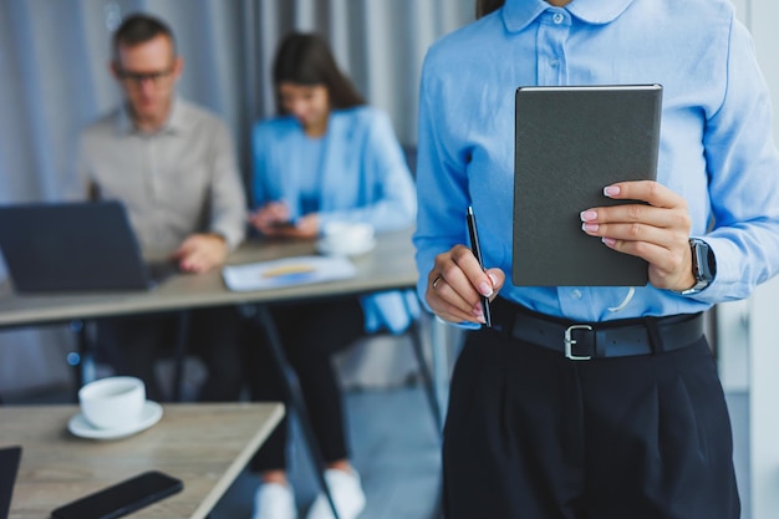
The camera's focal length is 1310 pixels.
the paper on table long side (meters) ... 0.27
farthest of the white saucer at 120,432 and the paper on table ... paper on table
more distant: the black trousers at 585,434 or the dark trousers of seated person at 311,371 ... dark trousers of seated person
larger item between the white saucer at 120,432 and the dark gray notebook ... dark gray notebook
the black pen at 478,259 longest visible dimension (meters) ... 0.15
